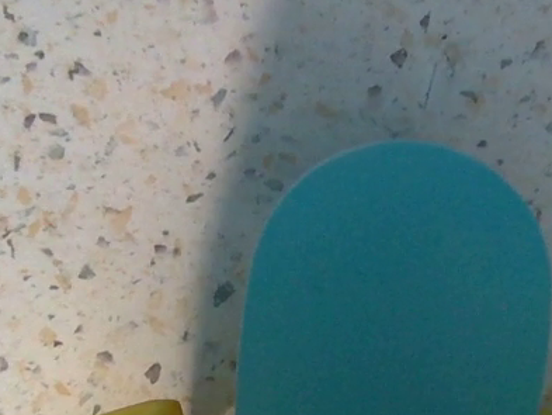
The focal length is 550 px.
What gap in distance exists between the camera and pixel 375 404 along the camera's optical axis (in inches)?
2.68

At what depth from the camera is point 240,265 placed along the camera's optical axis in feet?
0.31

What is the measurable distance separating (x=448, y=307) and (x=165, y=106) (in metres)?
0.06

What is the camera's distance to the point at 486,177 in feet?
0.22

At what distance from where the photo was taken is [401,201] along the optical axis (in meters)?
0.07

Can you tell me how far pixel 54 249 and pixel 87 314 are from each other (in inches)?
0.49

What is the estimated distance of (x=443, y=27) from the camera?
0.291ft

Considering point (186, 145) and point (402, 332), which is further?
point (186, 145)

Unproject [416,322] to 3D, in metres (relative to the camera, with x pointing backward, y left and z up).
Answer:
(-0.067, -0.018, -0.015)

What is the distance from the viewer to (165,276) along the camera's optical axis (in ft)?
0.31

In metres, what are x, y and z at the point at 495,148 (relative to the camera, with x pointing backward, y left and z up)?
(-0.089, -0.037, 0.010)

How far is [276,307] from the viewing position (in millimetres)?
69

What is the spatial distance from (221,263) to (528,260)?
0.164ft

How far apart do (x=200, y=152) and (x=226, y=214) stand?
0.037ft

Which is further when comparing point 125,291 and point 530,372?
point 125,291

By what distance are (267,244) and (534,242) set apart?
3.4cm

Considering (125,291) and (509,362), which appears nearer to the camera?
(509,362)

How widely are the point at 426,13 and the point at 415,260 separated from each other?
1.77 inches

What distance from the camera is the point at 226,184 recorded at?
94mm

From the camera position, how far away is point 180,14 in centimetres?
9.3

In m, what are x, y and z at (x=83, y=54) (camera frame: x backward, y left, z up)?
(-0.095, 0.031, 0.025)
